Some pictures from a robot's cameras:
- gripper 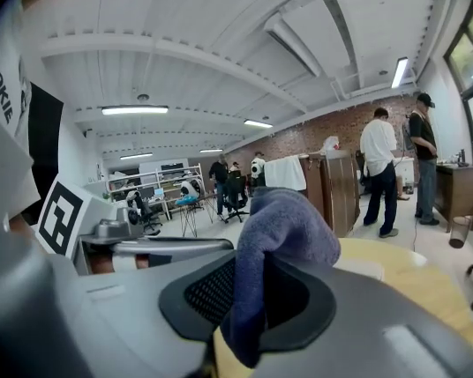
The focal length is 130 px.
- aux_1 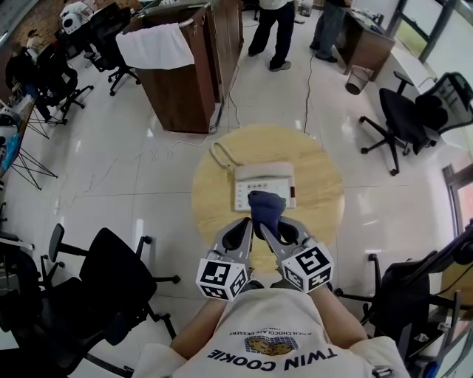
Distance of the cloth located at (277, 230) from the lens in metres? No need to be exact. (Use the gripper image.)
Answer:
Roughly 0.1 m.
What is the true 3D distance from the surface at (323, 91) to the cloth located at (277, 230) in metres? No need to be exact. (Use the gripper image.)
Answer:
Roughly 4.1 m.
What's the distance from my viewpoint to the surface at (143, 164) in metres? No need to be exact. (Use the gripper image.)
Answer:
Roughly 4.6 m.
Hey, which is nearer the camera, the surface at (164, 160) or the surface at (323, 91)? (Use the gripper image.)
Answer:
The surface at (323, 91).
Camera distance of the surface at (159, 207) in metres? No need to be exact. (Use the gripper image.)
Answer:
Roughly 4.4 m.
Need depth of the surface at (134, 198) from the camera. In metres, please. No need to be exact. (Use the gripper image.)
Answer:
Roughly 3.1 m.
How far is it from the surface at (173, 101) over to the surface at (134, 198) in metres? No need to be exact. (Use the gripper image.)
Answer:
Roughly 2.5 m.
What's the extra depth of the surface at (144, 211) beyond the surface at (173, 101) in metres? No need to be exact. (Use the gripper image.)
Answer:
Roughly 0.8 m.
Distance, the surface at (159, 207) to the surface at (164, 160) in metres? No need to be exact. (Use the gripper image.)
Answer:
Roughly 1.8 m.
